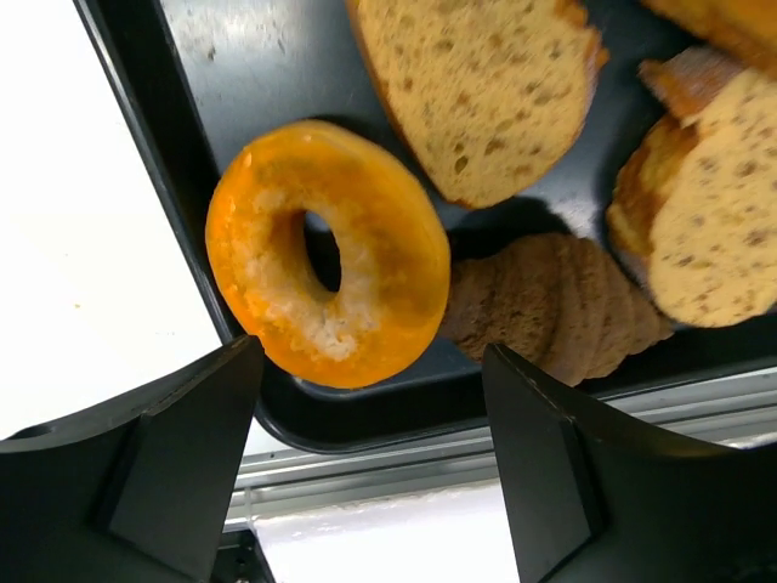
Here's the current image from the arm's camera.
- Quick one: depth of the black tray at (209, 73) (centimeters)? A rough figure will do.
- roughly 17 cm
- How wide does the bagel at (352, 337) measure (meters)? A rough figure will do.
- roughly 0.08 m
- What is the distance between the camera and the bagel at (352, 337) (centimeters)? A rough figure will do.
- roughly 17 cm
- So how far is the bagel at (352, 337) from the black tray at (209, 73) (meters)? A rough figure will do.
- roughly 0.11 m
